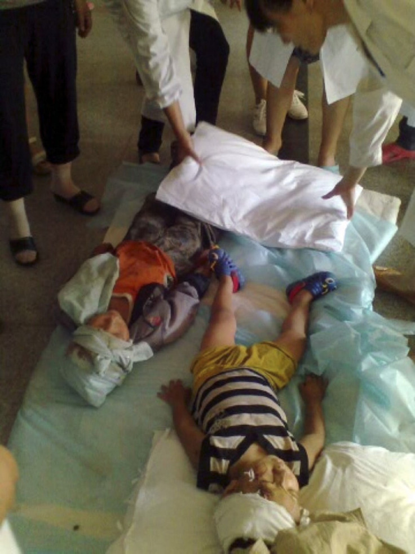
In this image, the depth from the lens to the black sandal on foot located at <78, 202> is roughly 3.3 m.
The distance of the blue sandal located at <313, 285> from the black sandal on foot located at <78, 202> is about 1.0 m.
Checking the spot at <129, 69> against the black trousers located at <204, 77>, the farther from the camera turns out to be the spot at <129, 69>.
